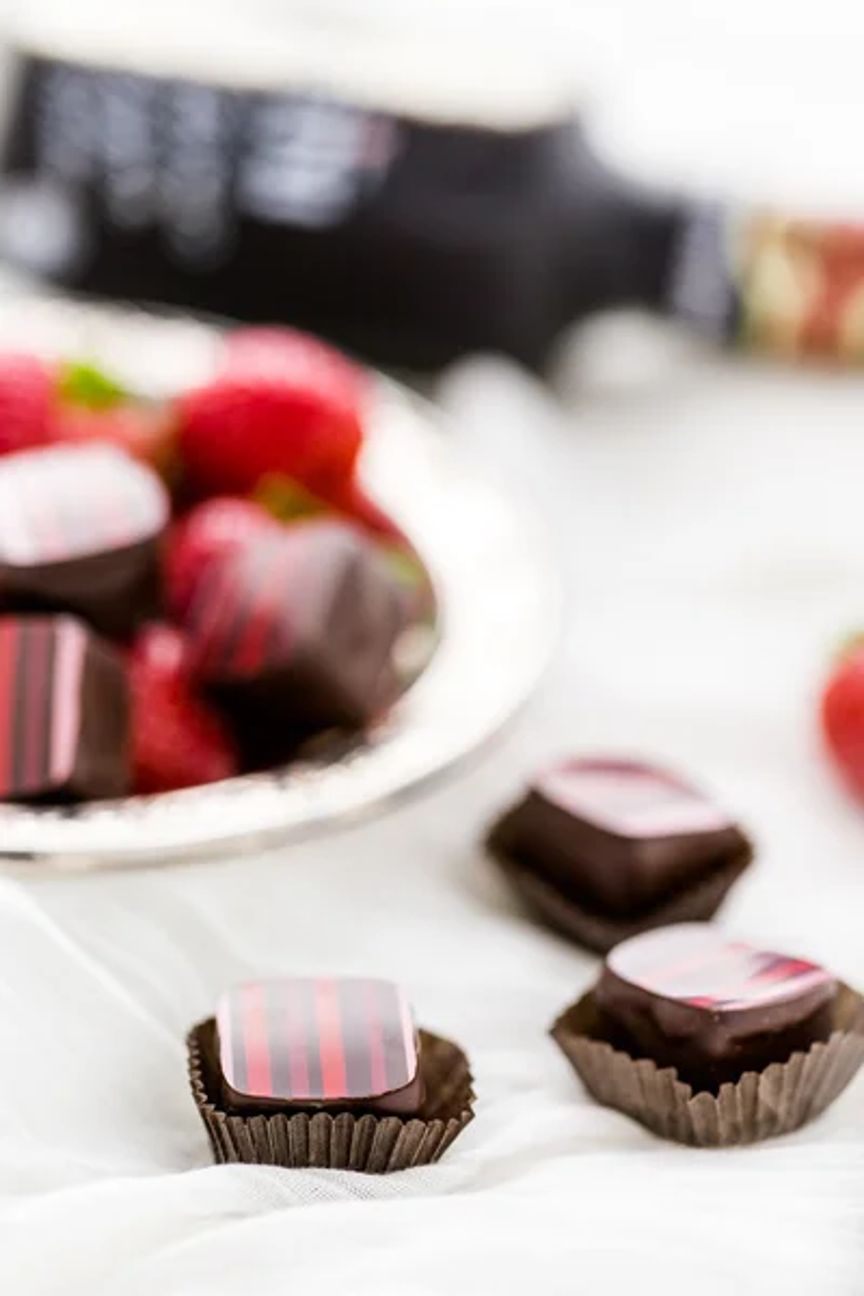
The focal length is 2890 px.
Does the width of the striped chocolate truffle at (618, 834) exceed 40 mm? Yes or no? No
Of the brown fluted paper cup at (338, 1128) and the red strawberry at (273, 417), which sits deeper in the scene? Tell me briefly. I think the red strawberry.
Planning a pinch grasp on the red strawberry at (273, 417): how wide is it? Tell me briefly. I'd say 32 mm.
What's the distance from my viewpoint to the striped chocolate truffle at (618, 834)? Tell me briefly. The camera is 403 mm from the striped chocolate truffle at (618, 834).
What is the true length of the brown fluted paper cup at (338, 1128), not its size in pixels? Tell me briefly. That's around 33 mm.
